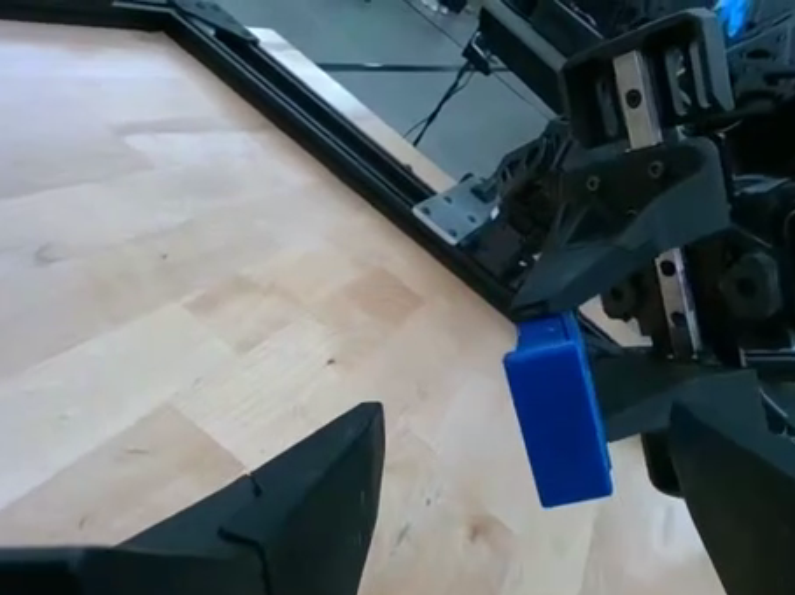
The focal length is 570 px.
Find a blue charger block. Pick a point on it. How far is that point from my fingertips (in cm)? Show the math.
Where the fingertips would meet: pixel (526, 420), depth ≈ 11.0 cm
Blue charger block: pixel (545, 364), depth ≈ 11.2 cm
Ahead = object depth - fingertip depth = 11.2 - 11.0 = 0.2 cm
Right of the fingertips ≈ 0.4 cm
Down from the fingertips ≈ -1.0 cm
Distance = √(ahead² + right² + down²) = √(0.2² + 0.4² + (-1.0)²) = 1.1 cm
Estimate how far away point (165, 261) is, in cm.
31.9
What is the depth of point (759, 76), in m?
0.254
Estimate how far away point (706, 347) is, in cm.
20.9
